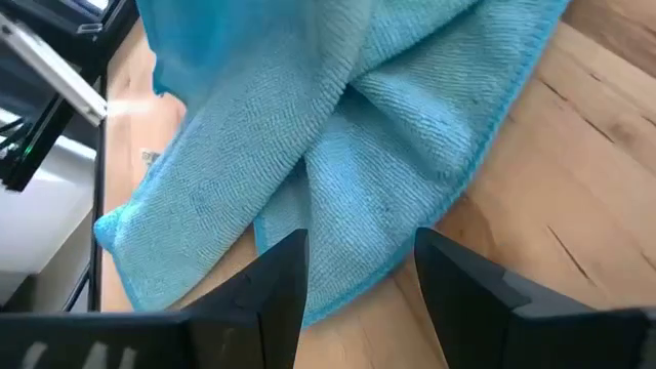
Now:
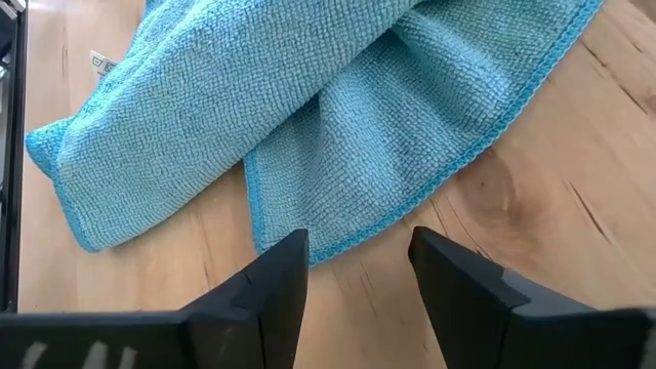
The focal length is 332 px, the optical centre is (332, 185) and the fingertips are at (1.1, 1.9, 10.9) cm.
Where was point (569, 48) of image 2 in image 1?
[522, 88]
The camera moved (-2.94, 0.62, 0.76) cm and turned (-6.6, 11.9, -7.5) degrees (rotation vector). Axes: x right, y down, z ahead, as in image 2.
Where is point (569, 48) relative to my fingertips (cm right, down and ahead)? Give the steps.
Same point in image 1: (522, 88)
Lens distortion: small
Corrected for the turn = (522, 88) rotated by (6.6, -11.9, 7.5) degrees = (456, 76)
Disparity in x = 456 - 569 = -113 px
Pixels from centre = 456 - 332 = 124 px
Depth = (focal length * move right - pixels from centre * move ahead) / disparity = (332 * (-2.94) - 124 * 0.76) / (-113) = (-976.08 - 94.24) / (-113) = -1070.32 / (-113) = 9.5 cm
Right of the camera ≈ 6.9 cm
Down from the camera ≈ -4.0 cm
From the fingertips = (right, down, depth) - fingertips = (6.9, -4.0, 9.5) - (1.1, 1.9, 10.9) = (5.8, -5.9, -1.4) cm
Between the fingers? no
